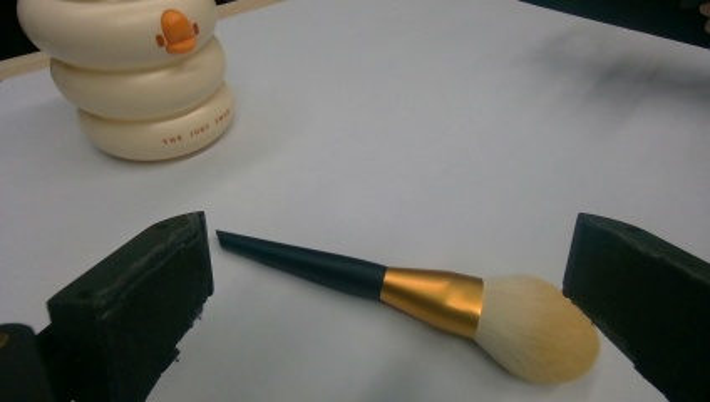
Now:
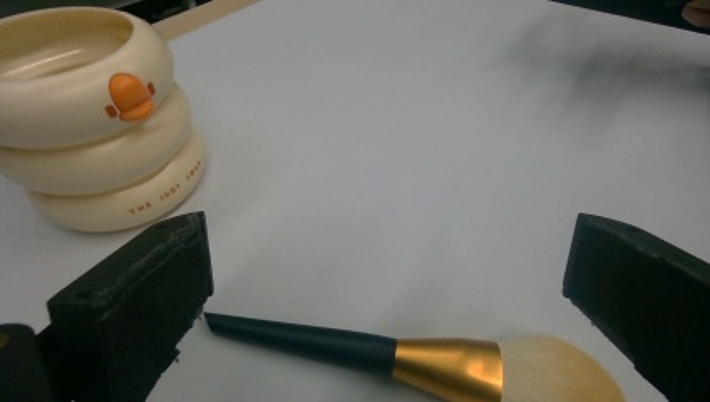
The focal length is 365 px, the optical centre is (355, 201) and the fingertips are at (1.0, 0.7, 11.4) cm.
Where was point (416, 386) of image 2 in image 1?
[400, 309]
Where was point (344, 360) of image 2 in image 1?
[337, 280]
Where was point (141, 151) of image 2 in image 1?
[180, 86]
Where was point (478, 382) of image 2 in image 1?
[458, 309]
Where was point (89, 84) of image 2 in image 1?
[145, 15]
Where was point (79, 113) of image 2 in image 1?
[131, 38]
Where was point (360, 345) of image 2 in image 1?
[353, 269]
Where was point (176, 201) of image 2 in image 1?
[205, 142]
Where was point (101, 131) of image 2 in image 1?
[147, 60]
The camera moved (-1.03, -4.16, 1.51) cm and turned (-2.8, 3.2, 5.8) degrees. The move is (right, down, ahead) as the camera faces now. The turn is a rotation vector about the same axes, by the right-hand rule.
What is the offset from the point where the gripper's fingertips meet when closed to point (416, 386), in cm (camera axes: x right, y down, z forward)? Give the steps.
Match in image 1: (400, 309)
Lens distortion: small
With the camera's turn undone = (400, 309) rotated by (2.8, -3.2, -5.8) degrees = (389, 285)
Shift in y = 285 - 386 = -101 px
Pixels from centre = 285 - 201 = 84 px
Depth = (focal length * move down - pixels from centre * move ahead) / shift = (365 * (-4.16) - 84 * 1.51) / (-101) = (-1518.4 - 126.84) / (-101) = -1645.24 / (-101) = 16.3 cm
Right of the camera ~ 2.8 cm
Down from the camera ~ 8.4 cm
Offset = (right, down, depth) - fingertips = (2.8, 8.4, 16.3) - (1.0, 0.7, 11.4) = (1.8, 7.7, 4.9) cm
Between the fingers? no
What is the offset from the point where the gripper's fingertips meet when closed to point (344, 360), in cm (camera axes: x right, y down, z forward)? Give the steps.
Match in image 1: (337, 280)
Lens distortion: small
With the camera's turn undone = (337, 280) rotated by (2.8, -3.2, -5.8) degrees = (324, 264)
Shift in y = 264 - 360 = -96 px
Pixels from centre = 264 - 201 = 63 px
Depth = (focal length * move down - pixels from centre * move ahead) / shift = (365 * (-4.16) - 63 * 1.51) / (-96) = (-1518.4 - 95.13) / (-96) = -1613.53 / (-96) = 16.8 cm
Right of the camera = (x - centre x) * depth / focal length = (344 - 355) * 16.8 / 365 = -0.5 cm
Down from the camera = (y - centre y) * depth / focal length = (360 - 201) * 16.8 / 365 = 7.3 cm
Offset = (right, down, depth) - fingertips = (-0.5, 7.3, 16.8) - (1.0, 0.7, 11.4) = (-1.5, 6.6, 5.4) cm
Between the fingers? no
